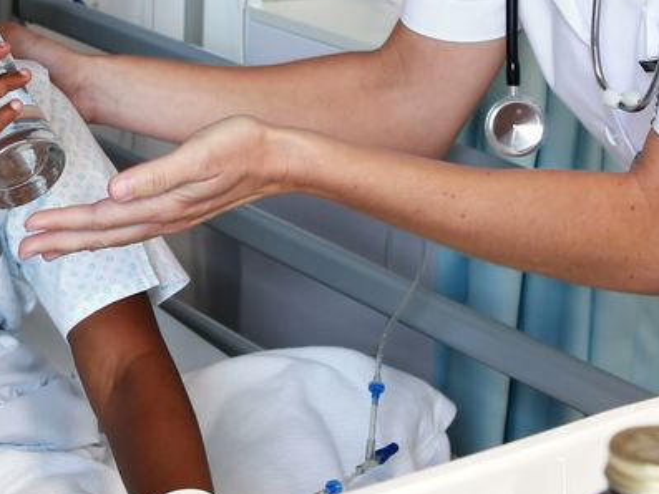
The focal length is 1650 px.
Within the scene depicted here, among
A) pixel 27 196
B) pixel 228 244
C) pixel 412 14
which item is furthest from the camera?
pixel 228 244

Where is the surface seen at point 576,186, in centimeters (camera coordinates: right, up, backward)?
(20, 5, -136)

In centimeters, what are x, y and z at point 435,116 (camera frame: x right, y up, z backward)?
(11, 14, -179)

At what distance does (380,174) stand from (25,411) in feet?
1.69

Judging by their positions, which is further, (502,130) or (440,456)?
(440,456)

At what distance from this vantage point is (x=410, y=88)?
178cm

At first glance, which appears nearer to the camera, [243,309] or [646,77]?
[646,77]

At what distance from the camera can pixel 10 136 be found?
1293 mm

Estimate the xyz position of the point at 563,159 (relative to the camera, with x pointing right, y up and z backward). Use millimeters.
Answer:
(284, 107, -2050)

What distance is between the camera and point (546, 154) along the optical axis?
2050mm

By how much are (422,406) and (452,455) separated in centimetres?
18

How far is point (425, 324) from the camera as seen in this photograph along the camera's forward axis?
178cm

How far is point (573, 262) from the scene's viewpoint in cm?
137

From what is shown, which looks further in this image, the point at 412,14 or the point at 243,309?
the point at 243,309

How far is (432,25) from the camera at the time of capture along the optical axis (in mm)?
1732

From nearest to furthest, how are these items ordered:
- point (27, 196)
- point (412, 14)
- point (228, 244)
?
1. point (27, 196)
2. point (412, 14)
3. point (228, 244)

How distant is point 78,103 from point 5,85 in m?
0.53

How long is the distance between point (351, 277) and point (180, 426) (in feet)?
1.43

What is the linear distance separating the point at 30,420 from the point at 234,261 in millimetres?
890

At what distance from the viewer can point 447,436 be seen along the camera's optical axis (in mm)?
1988

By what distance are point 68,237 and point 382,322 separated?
105 centimetres

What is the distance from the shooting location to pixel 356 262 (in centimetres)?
188

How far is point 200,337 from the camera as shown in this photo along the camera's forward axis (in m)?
2.27
